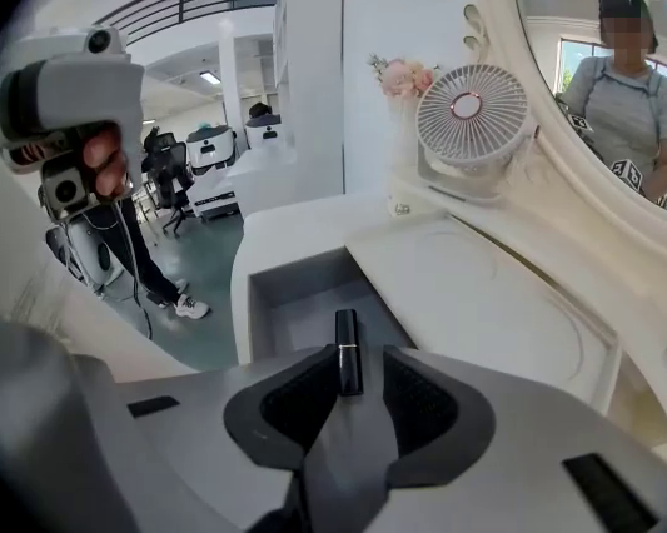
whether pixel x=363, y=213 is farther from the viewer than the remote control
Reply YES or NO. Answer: The camera can't see the remote control from here.
Q: distance between pixel x=378, y=399 and pixel x=259, y=313 in cm? Answer: Around 13 centimetres.
how far away is the black lipstick at x=348, y=352 from pixel x=344, y=417
Report lengths in cm. Answer: Straight line: 5 centimetres.
